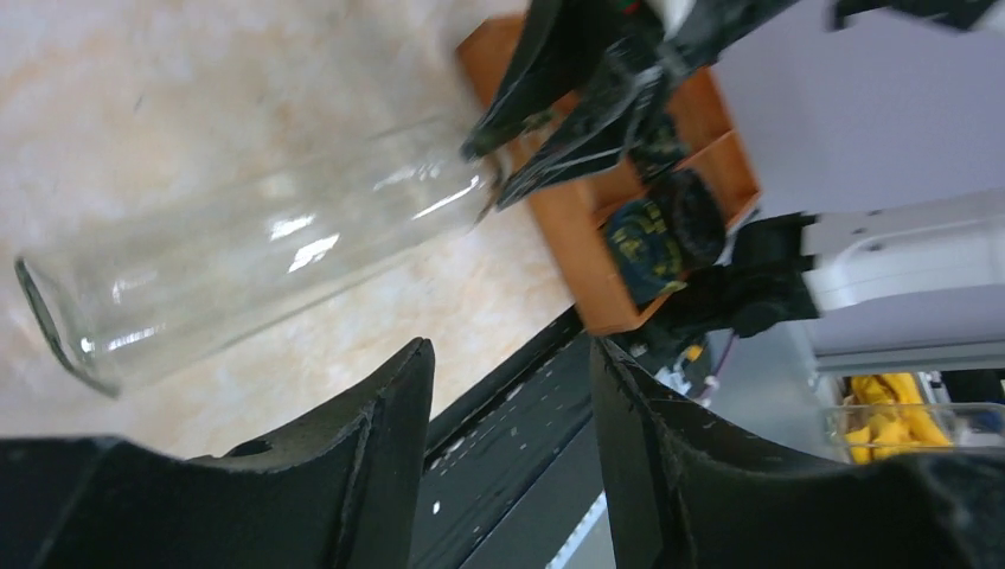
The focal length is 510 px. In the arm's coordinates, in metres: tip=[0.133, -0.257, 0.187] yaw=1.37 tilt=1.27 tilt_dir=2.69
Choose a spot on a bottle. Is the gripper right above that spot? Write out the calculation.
Bottle: pixel (158, 287)
Spot straight below the gripper: (306, 396)
Gap right in the image ≈ -0.078 m
Gap up in the image ≈ 0.046 m
Image right, in the arm's axes = (cos(yaw), sin(yaw)) = (cos(1.37), sin(1.37)) = (0.199, 0.980)
Image up, in the arm's axes = (-sin(yaw), cos(yaw)) = (-0.980, 0.199)
Move = gap right × image right + gap up × image up = -0.078 × (0.199, 0.980) + 0.046 × (-0.980, 0.199) = (-0.061, -0.067) m
Target = tip + move = (0.133, -0.257) + (-0.061, -0.067) = (0.072, -0.324) m
Length of the move = √((-0.061)² + (-0.067)²) = 0.091 m
Lined up (within 0.02 m)? 0.091 ≥ 0.02, so no
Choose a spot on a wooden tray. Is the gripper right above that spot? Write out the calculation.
Wooden tray: pixel (574, 206)
Spot straight below the gripper: (306, 396)
Gap right in the image ≈ 0.169 m
Gap up in the image ≈ 0.152 m
Image right, in the arm's axes = (cos(yaw), sin(yaw)) = (cos(1.37), sin(1.37)) = (0.199, 0.980)
Image up, in the arm's axes = (-sin(yaw), cos(yaw)) = (-0.980, 0.199)
Move = gap right × image right + gap up × image up = 0.169 × (0.199, 0.980) + 0.152 × (-0.980, 0.199) = (-0.115, 0.196) m
Target = tip + move = (0.133, -0.257) + (-0.115, 0.196) = (0.018, -0.061) m
Length of the move = √((-0.115)² + 0.196²) = 0.227 m
Lined up (within 0.02 m)? 0.227 ≥ 0.02, so no
